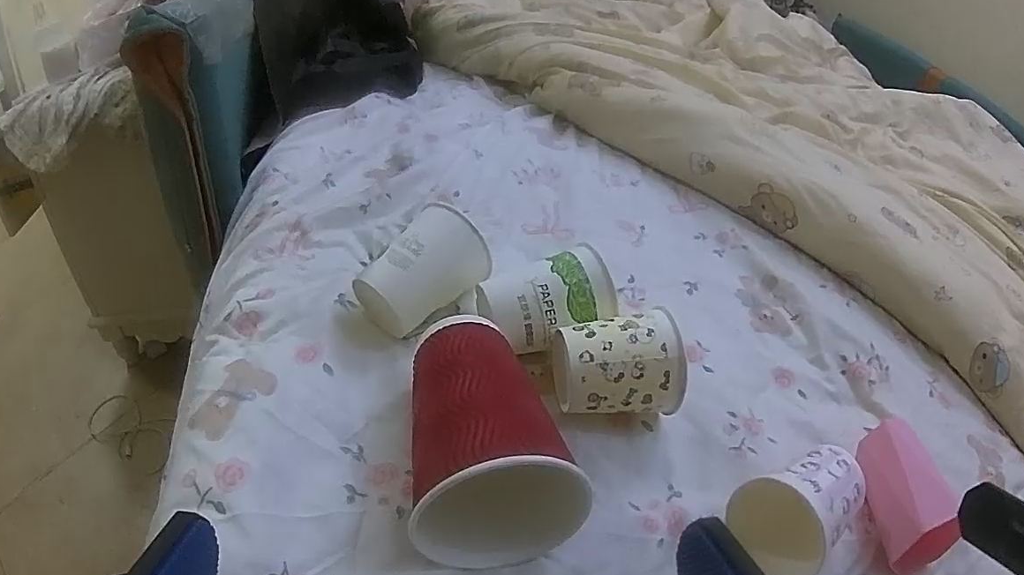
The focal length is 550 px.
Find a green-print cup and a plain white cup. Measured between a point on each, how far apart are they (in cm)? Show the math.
Green-print cup: at (553, 297), depth ≈ 34.5 cm
Plain white cup: at (421, 284), depth ≈ 35.8 cm
Offset across the image ≈ 8.6 cm
Depth offset = 35.8 - 34.5 = 1.3 cm
Total distance = sqrt(offset across the image^2 + depth offset^2) = sqrt(8.6^2 + 1.3^2) = 8.7 cm
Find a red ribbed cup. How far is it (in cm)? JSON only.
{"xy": [483, 443], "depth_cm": 23.2}
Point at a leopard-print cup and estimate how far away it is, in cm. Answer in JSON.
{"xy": [620, 363], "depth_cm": 30.7}
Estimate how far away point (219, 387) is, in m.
0.332
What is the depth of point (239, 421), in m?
0.307
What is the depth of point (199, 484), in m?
0.278
